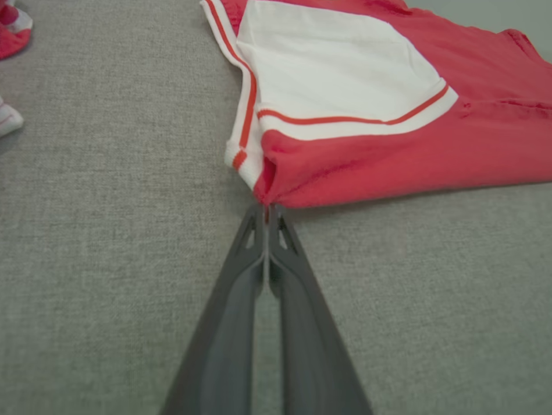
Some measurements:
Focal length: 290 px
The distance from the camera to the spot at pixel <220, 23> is 18.6 cm.
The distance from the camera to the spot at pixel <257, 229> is 9.1 cm.
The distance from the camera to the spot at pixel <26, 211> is 10.1 cm.
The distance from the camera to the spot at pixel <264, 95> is 14.4 cm.
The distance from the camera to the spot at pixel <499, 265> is 15.7 cm.
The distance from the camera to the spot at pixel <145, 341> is 9.6 cm.
